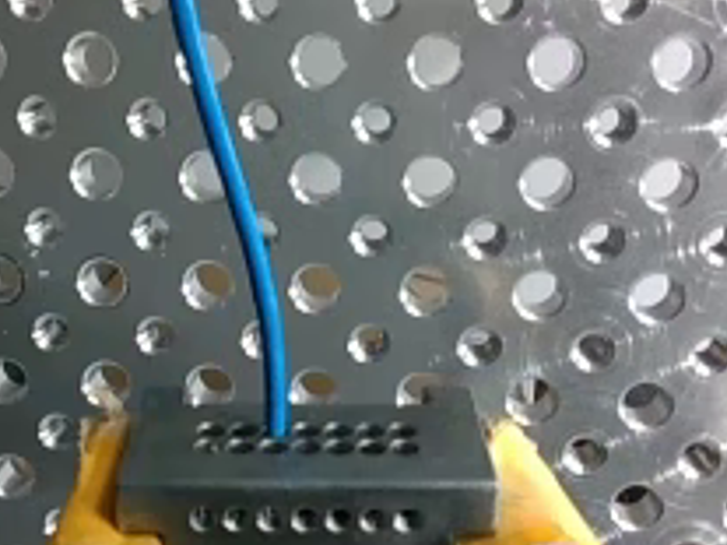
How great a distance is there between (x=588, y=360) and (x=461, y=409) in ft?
0.208

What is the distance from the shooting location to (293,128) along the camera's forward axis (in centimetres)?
18.6

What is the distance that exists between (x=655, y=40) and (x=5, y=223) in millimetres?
118

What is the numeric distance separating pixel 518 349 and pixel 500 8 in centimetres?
6.0

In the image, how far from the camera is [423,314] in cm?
19.4

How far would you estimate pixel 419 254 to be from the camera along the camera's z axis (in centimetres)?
19.1

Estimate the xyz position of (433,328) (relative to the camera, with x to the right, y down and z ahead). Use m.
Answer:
(0.013, 0.010, 0.194)

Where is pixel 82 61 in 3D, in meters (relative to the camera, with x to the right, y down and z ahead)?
(-0.049, -0.037, 0.185)

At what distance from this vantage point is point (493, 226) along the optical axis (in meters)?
0.191

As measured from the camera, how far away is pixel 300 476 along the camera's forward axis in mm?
125

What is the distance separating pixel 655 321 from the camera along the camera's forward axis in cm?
19.2

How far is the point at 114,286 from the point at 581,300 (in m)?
0.086

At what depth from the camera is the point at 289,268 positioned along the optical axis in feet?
0.631

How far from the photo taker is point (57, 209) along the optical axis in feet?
0.627

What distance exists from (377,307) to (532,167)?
3.7cm

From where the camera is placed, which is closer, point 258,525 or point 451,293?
point 258,525

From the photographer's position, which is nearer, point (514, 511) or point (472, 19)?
point (514, 511)

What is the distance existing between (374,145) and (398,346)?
0.037 m

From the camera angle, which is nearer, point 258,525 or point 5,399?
point 258,525

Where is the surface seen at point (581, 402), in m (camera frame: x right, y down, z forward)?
(0.040, 0.024, 0.196)

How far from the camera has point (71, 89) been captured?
0.610ft
